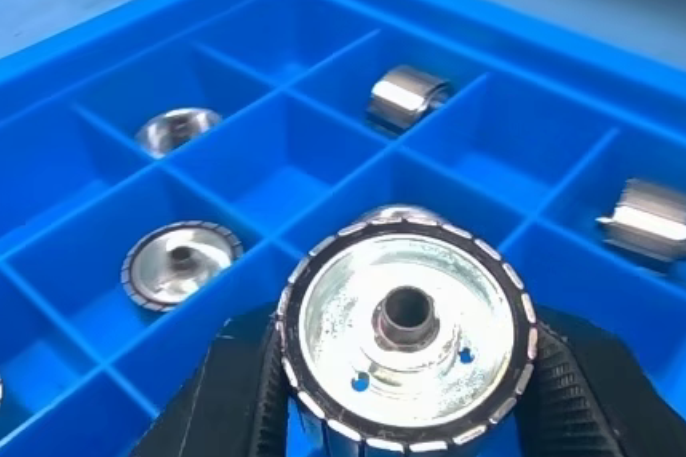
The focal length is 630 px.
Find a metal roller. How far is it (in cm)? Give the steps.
Pixel: (405, 331)
Edge pixels: (320, 446), (479, 242)
Apparent size = sqrt((479 - 320)^2 + (446 - 242)^2) = 259 px
True size ≈ 3.7 cm
Depth = focal length * true size / apparent size = 630 * 3.7 / 259 = 9.0 cm
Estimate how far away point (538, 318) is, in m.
0.085
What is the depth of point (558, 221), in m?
0.195
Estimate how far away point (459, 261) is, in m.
0.091
